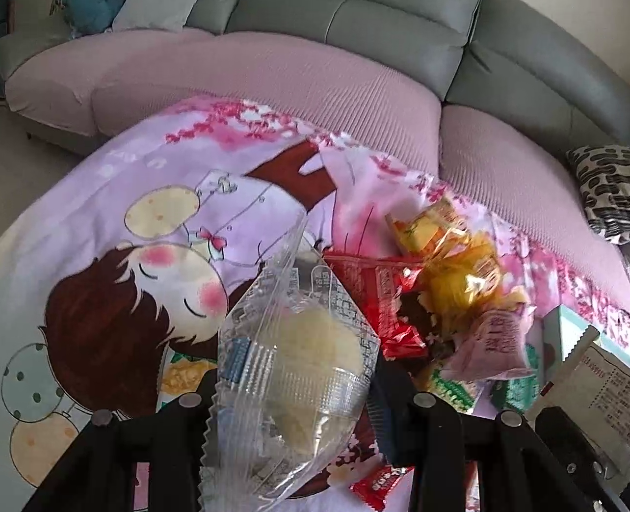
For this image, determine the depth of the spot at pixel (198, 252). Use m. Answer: 0.219 m
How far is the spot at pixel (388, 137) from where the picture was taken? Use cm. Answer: 44.1 cm
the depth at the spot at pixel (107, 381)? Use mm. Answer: 148 mm
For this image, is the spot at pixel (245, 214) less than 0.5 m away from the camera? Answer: yes
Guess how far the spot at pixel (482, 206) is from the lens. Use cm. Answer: 37.0 cm
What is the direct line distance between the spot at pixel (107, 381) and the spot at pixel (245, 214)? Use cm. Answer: 16.9 cm
